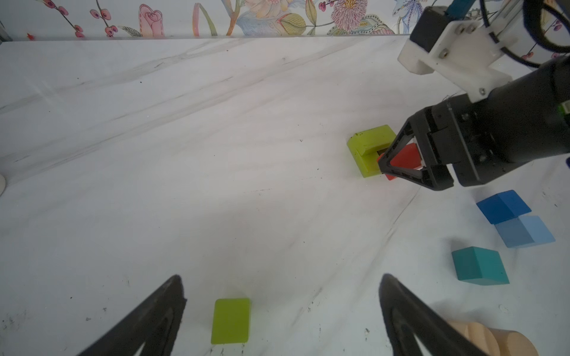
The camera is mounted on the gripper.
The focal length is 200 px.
**If the camera were pointing due south, would the yellow-green block located at x=230, y=327 be east or west of the blue block located at x=501, y=206?**
east

**Does the blue block located at x=501, y=206 sit sideways between the yellow-green block located at x=230, y=327 and the image's left edge?**
no

